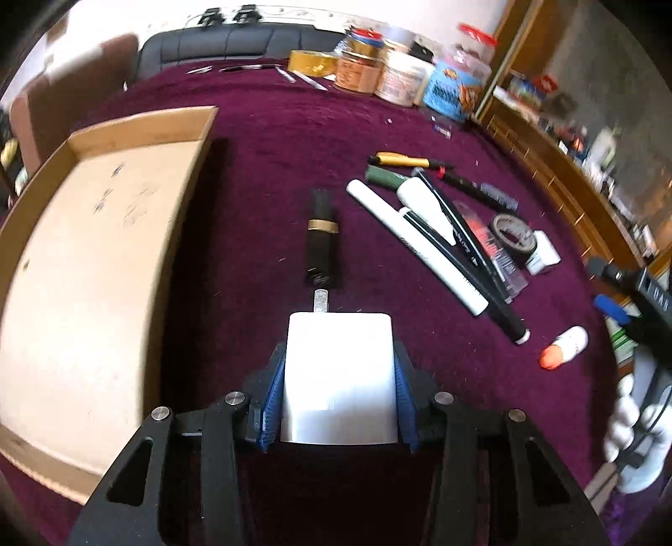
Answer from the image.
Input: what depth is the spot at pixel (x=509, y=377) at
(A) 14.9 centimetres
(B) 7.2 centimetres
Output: A
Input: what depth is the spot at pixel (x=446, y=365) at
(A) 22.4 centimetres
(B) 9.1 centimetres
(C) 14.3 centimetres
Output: C
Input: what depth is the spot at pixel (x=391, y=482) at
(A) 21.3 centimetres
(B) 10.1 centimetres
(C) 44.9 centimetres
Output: B
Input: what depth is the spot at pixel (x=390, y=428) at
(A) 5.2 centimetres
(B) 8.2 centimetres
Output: B
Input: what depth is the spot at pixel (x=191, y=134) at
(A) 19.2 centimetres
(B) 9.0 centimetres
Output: A
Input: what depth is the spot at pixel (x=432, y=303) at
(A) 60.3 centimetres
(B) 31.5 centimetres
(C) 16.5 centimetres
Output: C
